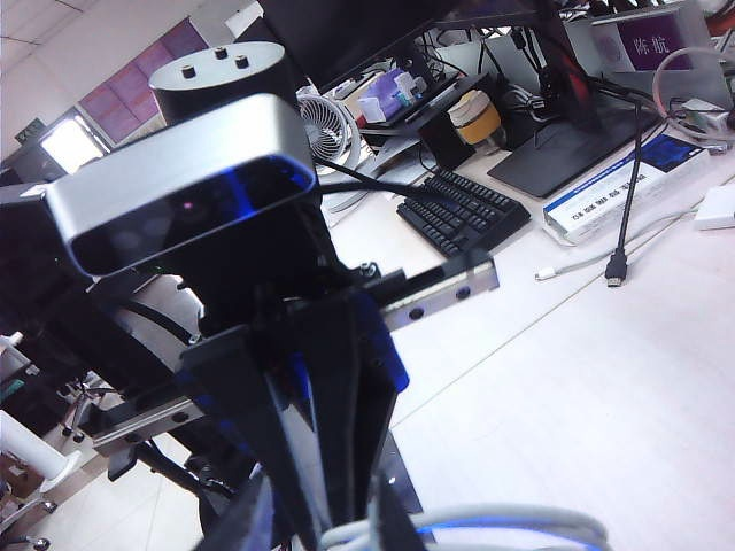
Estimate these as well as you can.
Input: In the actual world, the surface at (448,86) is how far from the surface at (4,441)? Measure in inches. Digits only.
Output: 132.1
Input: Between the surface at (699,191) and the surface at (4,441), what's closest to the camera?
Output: surface at (699,191)
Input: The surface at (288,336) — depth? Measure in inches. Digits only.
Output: 7.6
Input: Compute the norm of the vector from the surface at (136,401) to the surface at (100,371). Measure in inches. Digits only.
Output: 12.1
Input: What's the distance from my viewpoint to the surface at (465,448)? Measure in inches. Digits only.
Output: 20.4
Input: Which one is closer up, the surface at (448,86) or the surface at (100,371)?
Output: surface at (100,371)
